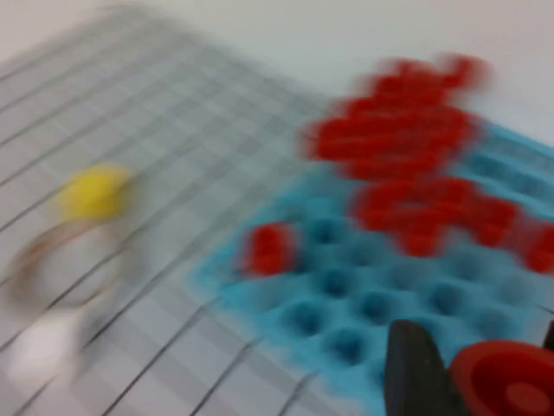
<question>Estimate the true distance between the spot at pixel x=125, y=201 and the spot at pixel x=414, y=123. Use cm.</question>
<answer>They're about 25.9 cm apart.</answer>
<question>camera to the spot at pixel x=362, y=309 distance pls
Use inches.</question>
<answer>The spot at pixel x=362, y=309 sits about 13.7 in away.</answer>
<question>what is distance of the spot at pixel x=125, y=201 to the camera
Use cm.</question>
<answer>47.5 cm from the camera.</answer>
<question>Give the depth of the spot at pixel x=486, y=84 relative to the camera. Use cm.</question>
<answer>43.3 cm or so.</answer>
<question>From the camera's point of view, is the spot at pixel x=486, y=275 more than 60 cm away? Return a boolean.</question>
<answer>false</answer>
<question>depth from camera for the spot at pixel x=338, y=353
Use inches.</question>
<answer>Its depth is about 13.0 in.</answer>
